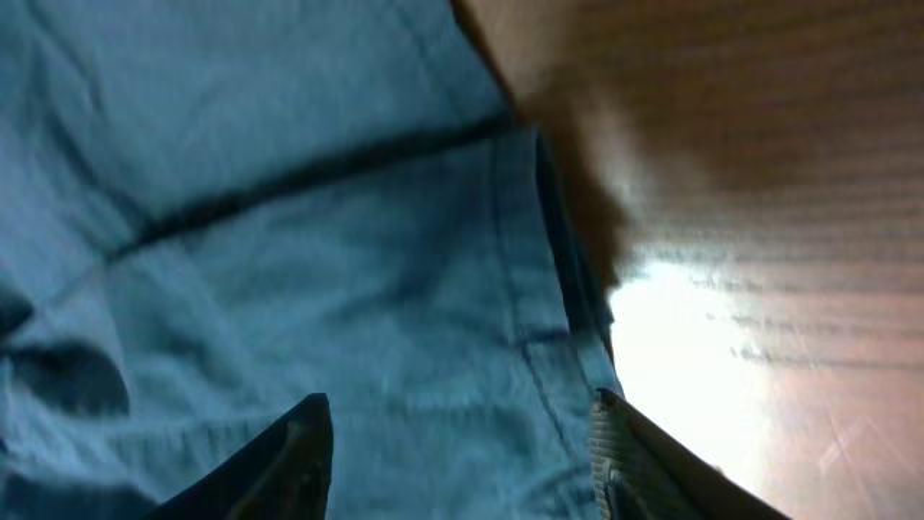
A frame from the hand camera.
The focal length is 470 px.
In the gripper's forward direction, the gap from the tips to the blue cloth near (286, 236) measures 6 centimeters.
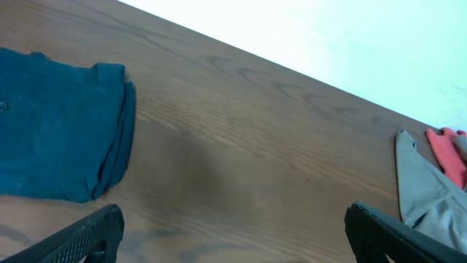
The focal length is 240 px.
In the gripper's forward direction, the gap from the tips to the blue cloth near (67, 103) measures 30 centimeters.
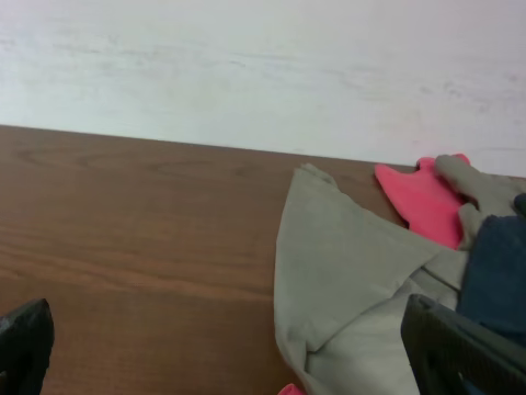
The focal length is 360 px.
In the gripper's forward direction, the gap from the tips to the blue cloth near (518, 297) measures 17 centimeters.
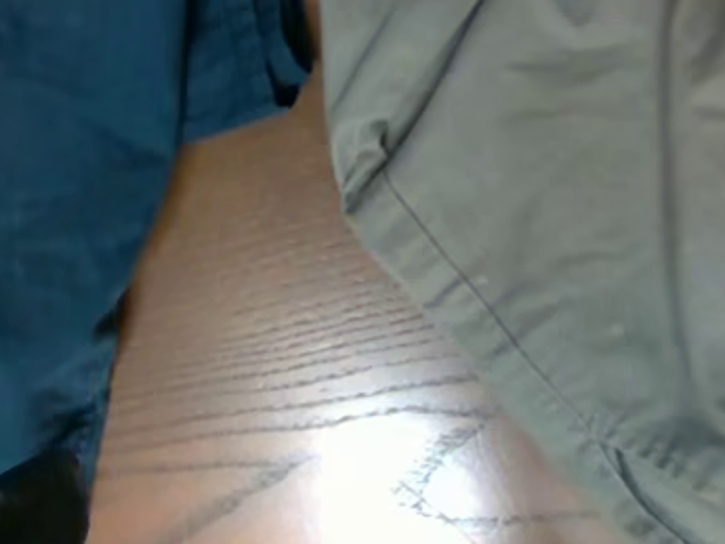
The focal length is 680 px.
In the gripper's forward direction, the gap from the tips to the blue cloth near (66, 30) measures 20 centimeters.
